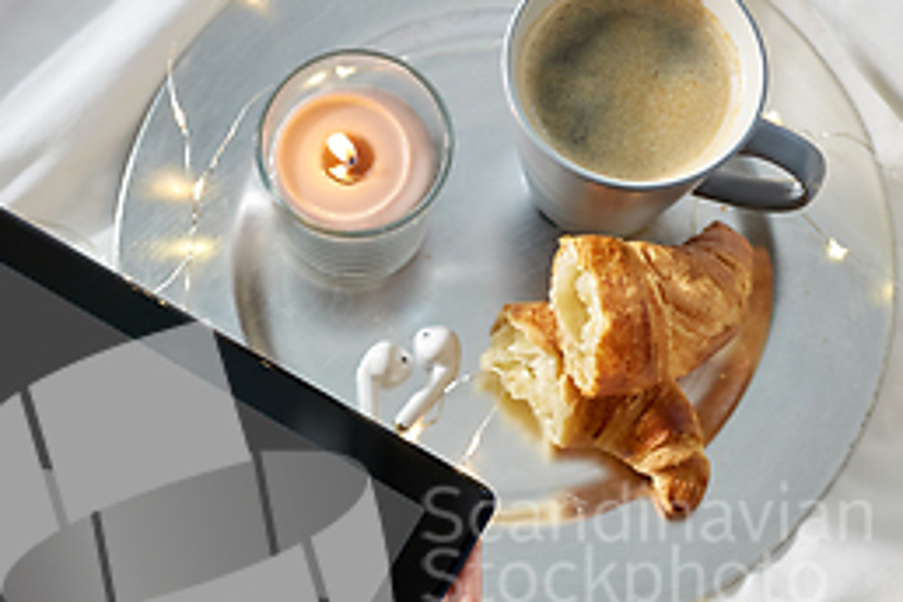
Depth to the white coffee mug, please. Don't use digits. Fifty-seven centimetres
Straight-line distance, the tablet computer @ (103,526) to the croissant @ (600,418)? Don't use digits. Twenty centimetres
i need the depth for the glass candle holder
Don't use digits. Sixty centimetres
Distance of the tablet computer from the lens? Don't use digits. Fifty-six centimetres
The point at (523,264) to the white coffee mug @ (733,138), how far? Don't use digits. Ten centimetres
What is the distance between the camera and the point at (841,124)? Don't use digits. Sixty-three centimetres
